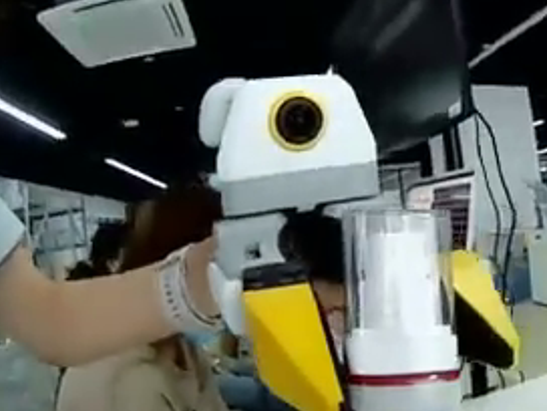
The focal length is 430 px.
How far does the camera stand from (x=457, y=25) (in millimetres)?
454

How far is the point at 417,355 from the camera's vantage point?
0.293ft

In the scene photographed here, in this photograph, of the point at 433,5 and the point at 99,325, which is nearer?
the point at 99,325

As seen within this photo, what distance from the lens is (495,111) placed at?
4.112 meters

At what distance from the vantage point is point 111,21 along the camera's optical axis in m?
2.470

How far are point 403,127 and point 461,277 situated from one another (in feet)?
1.858

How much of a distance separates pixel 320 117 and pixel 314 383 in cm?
13.1

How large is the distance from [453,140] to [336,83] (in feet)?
2.103

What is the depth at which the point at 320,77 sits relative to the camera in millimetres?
196

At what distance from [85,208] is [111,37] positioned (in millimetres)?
3060

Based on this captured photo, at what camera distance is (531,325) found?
2716 mm

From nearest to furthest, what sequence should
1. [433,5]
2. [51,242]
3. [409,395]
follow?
[409,395] < [433,5] < [51,242]

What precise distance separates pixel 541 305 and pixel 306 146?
3845 millimetres

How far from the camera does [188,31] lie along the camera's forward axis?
2756mm

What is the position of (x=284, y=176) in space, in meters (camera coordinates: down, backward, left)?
(-0.013, -0.197, -0.005)

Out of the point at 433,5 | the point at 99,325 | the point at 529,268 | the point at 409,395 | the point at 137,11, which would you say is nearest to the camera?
the point at 409,395

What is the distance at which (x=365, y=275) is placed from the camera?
0.321ft

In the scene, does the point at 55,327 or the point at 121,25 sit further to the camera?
the point at 121,25

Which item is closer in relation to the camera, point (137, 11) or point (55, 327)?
point (55, 327)

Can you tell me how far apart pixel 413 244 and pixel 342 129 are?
4.34 inches

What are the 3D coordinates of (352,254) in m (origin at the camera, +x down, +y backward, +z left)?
(0.012, -0.102, -0.019)

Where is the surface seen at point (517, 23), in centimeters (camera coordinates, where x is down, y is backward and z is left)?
(-161.1, -290.6, -191.7)

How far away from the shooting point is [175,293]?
29.5cm
